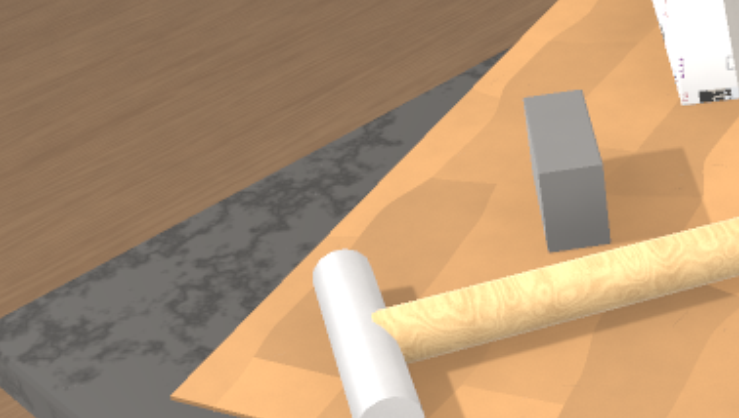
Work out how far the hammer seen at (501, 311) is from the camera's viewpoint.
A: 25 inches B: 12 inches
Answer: A
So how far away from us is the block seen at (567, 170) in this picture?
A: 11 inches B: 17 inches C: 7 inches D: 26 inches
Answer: D
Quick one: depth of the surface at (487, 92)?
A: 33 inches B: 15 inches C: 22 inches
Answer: A
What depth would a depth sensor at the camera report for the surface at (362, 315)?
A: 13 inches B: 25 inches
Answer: B
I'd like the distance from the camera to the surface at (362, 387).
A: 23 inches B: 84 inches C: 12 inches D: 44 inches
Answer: A
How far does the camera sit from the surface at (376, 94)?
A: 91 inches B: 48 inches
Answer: A
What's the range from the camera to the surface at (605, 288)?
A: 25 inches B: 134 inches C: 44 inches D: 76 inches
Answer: A
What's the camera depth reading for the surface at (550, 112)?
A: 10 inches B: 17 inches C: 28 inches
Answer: C
